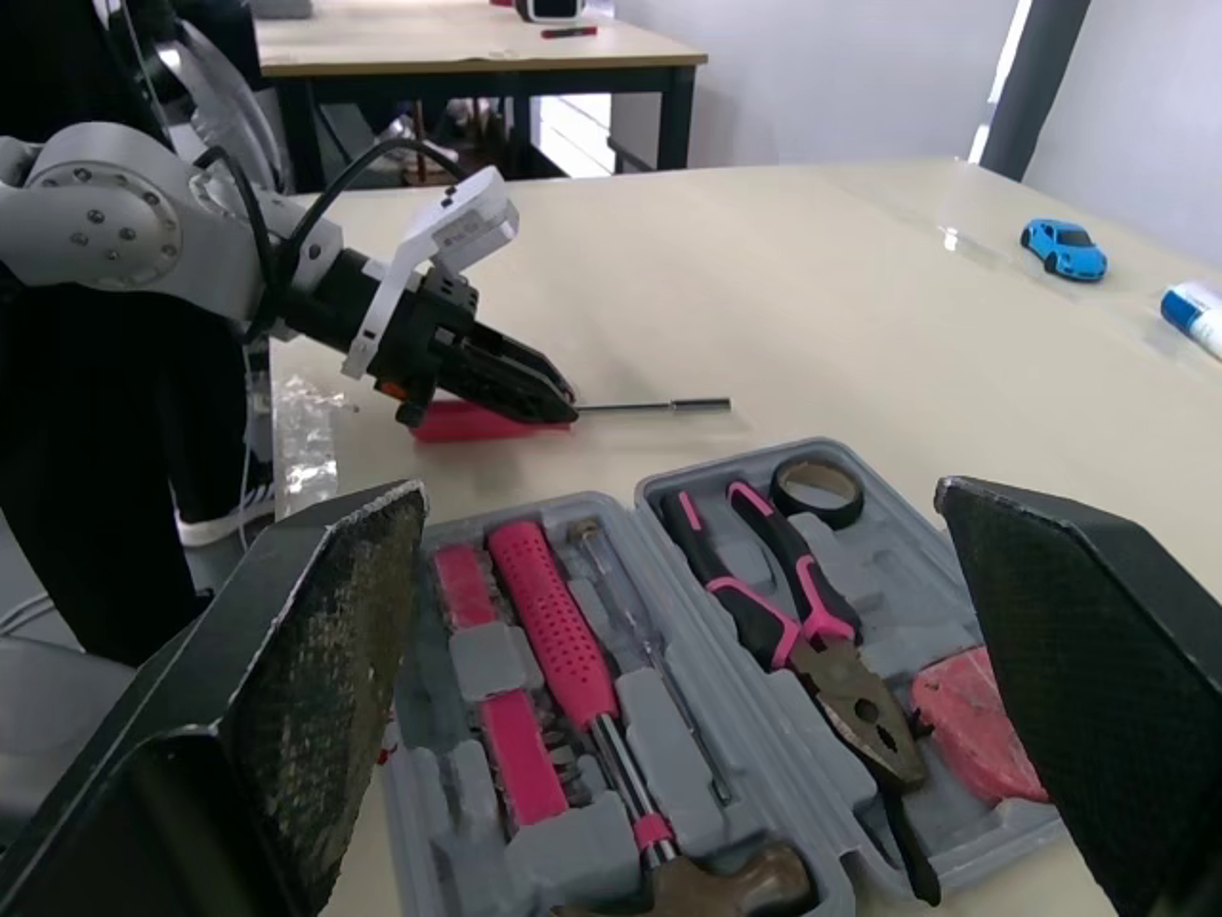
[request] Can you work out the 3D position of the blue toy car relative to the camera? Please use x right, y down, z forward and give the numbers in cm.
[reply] [38.8, -17.5, 62.4]
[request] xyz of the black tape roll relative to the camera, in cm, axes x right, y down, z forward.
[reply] [10.7, 0.8, 36.8]
